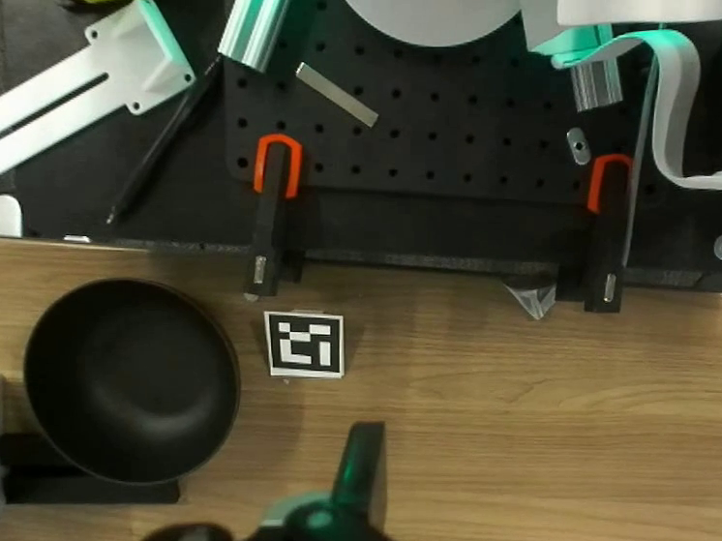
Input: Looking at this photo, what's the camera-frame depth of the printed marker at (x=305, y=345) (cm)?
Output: about 61.5 cm
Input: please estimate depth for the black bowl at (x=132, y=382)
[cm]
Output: about 62.8 cm
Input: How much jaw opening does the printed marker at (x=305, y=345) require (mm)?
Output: about 66 mm
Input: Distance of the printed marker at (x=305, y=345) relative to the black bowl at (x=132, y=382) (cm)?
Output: about 16.0 cm
